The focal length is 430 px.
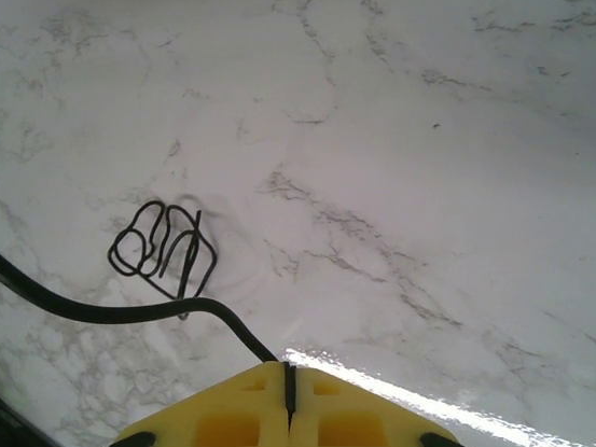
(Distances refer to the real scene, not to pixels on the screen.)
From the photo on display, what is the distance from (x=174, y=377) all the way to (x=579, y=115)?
0.907 ft

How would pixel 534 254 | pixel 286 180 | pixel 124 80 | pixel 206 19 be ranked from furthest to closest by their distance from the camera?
pixel 124 80, pixel 206 19, pixel 286 180, pixel 534 254

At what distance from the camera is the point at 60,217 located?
0.359 meters

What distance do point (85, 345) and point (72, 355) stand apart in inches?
0.97

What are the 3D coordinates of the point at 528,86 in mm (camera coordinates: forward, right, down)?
(174, 94, -56)

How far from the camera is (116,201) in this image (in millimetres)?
317

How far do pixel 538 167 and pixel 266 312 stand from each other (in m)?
0.157

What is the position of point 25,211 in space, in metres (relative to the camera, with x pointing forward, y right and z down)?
(0.391, -0.256, -0.011)

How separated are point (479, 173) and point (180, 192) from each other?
0.602 feet

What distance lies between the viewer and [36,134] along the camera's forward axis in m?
0.375

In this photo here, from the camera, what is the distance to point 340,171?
220 millimetres

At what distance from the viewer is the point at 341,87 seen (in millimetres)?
217

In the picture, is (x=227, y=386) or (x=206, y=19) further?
(x=206, y=19)

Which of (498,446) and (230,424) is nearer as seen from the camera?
(230,424)

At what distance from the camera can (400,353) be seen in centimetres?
20.7

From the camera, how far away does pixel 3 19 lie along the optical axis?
15.57 inches

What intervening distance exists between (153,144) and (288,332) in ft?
0.522

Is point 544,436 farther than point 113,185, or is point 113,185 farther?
point 113,185

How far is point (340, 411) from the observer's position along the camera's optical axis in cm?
7.1

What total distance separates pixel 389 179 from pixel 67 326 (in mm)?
310

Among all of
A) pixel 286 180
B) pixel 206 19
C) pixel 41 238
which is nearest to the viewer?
pixel 286 180

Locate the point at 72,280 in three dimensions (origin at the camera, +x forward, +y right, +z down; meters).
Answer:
(0.355, -0.191, 0.049)

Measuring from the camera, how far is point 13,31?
387 mm
